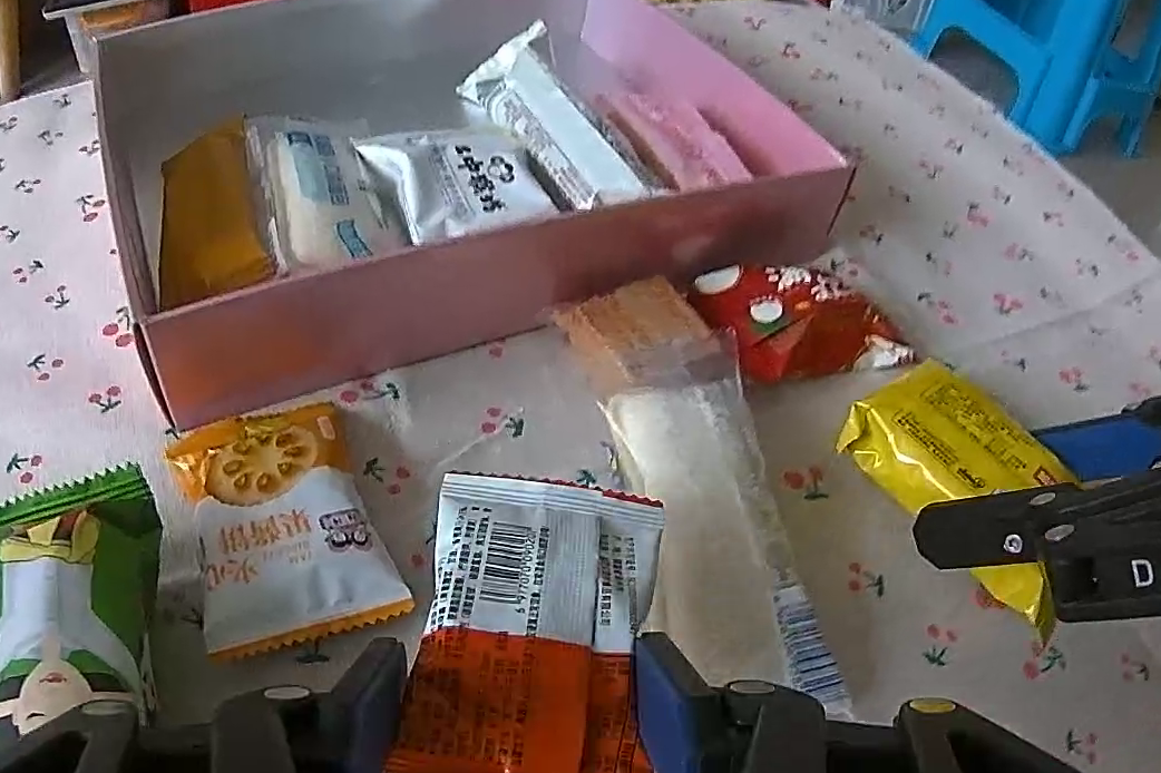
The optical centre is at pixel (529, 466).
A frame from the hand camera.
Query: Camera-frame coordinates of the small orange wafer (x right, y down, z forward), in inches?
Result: (1.4, -1.7, 9.8)
